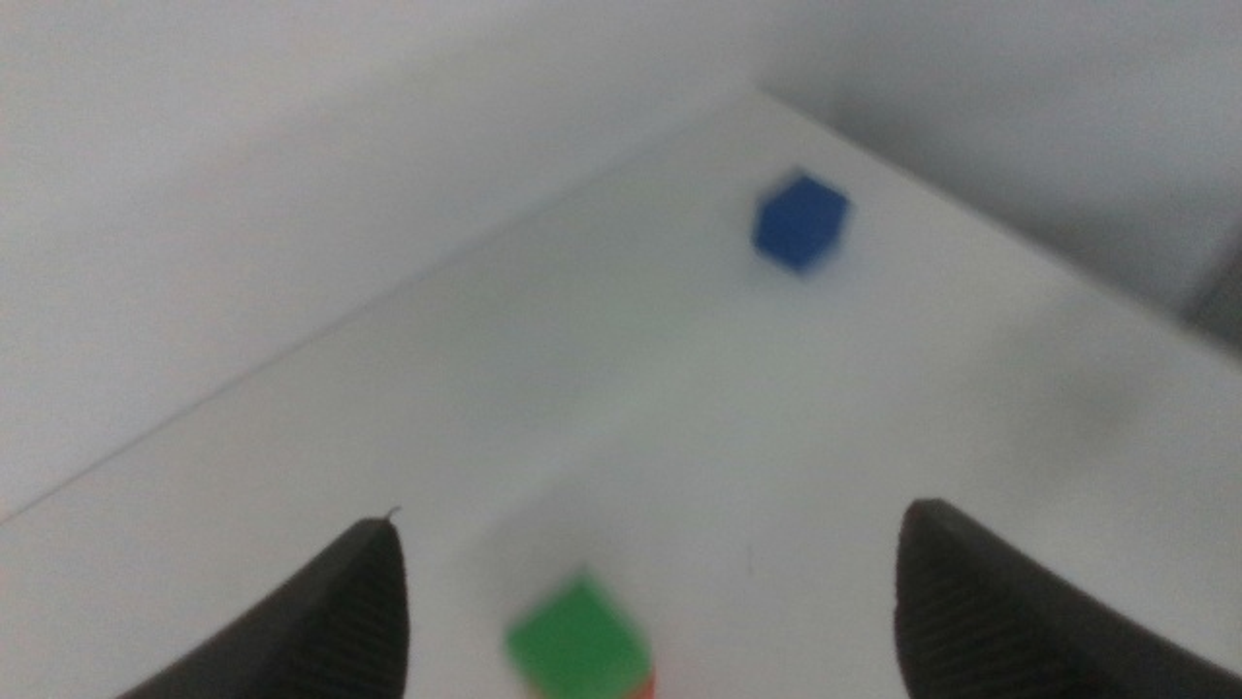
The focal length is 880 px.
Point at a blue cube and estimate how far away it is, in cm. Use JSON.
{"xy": [804, 212], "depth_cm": 65.6}
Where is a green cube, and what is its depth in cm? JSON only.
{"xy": [575, 643], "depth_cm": 40.4}
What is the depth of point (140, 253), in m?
0.52
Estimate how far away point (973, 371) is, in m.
0.62
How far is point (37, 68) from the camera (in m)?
0.42
